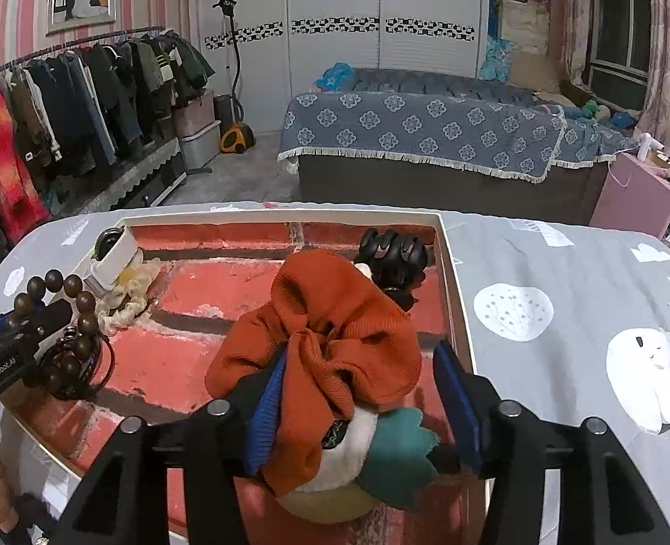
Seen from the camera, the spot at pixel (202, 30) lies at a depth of 2.38 metres.
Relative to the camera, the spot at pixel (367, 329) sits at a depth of 0.12 metres.
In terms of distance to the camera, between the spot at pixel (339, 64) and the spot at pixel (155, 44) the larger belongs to the spot at pixel (339, 64).
